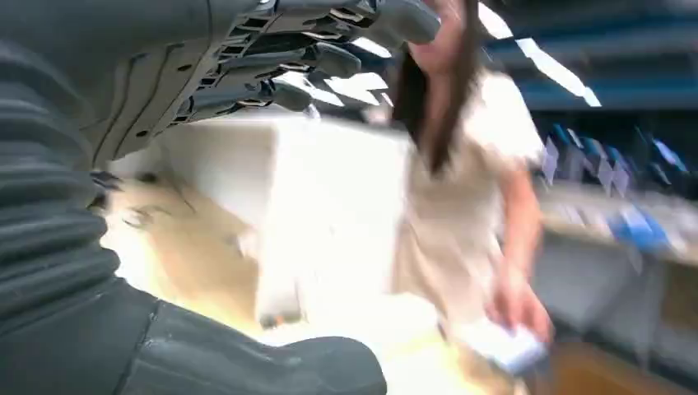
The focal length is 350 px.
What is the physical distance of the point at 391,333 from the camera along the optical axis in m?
0.400

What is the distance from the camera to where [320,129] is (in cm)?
37.7

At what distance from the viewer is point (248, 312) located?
0.406 m
